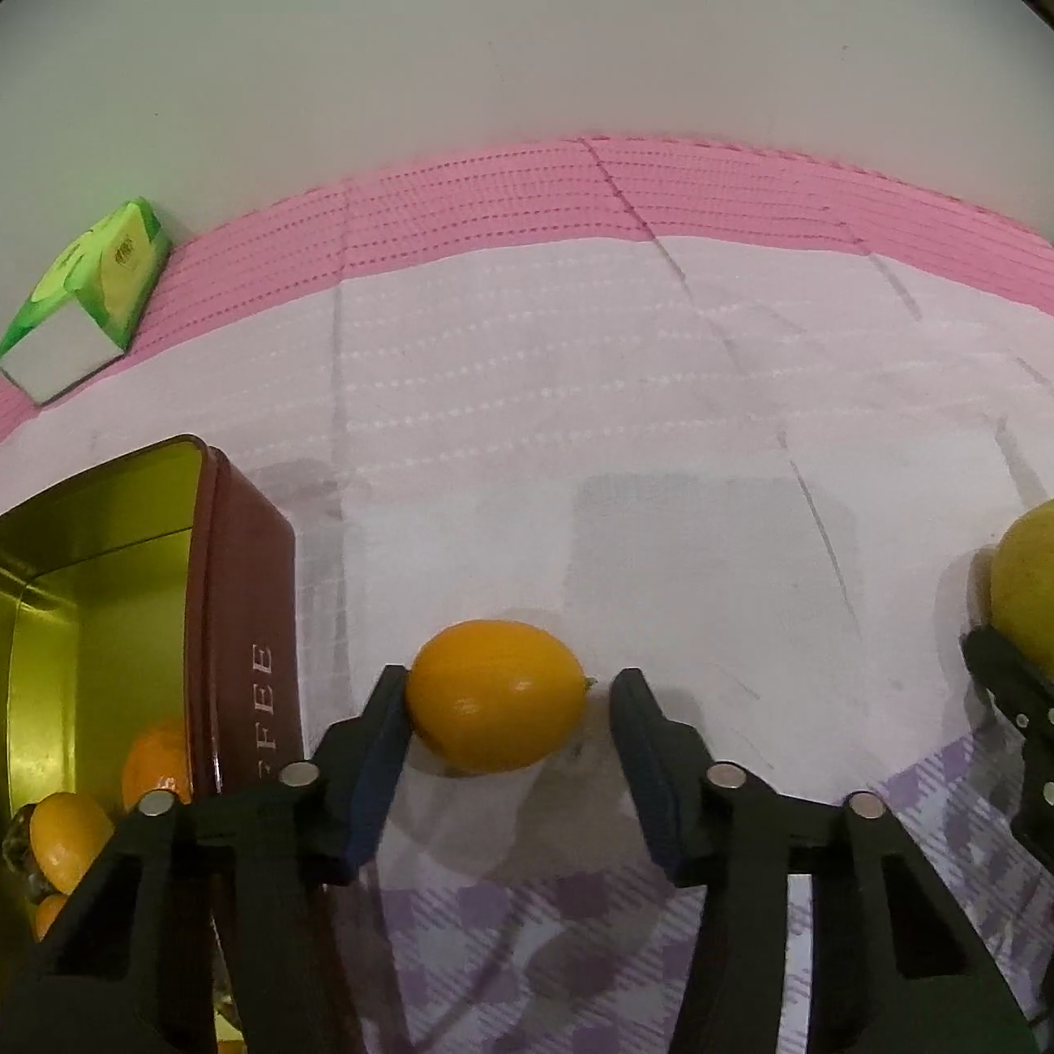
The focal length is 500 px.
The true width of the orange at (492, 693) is 1.5 inches.
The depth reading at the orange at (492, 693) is 3.9 inches.
